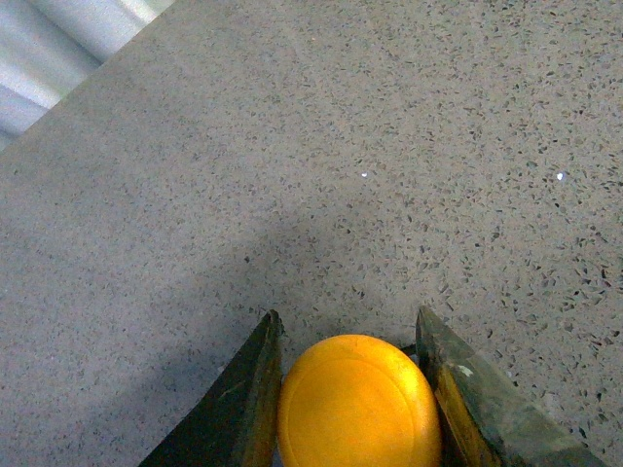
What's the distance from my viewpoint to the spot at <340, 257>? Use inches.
approx. 7.3 inches

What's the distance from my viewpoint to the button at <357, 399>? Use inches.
approx. 3.1 inches

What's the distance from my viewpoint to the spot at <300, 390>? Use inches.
approx. 3.2 inches

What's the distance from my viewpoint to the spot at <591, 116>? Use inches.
approx. 6.3 inches

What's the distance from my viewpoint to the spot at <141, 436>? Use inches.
approx. 7.5 inches

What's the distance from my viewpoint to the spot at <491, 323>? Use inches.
approx. 5.7 inches

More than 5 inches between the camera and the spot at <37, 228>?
yes

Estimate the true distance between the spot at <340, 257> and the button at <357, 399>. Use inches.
approx. 4.3 inches

